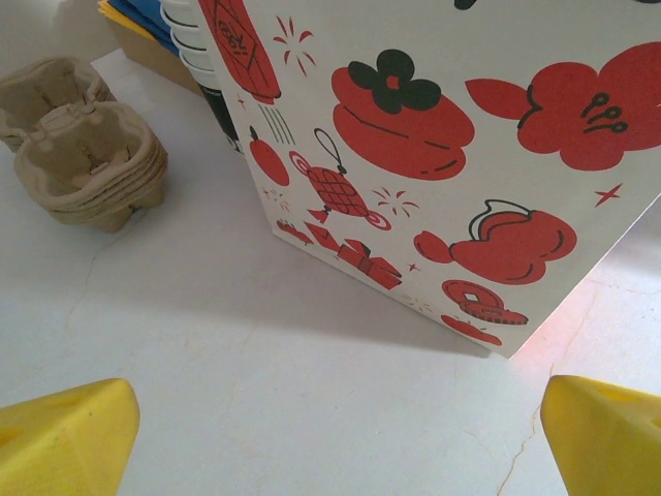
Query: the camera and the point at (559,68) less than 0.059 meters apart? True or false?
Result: False.
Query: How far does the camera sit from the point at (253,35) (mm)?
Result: 162 millimeters.
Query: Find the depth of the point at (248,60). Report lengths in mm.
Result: 176 millimeters.
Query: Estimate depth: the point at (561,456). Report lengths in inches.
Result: 3.4 inches.
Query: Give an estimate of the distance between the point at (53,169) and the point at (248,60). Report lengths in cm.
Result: 26.5 centimeters.
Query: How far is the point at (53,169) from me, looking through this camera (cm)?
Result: 34.6 centimeters.
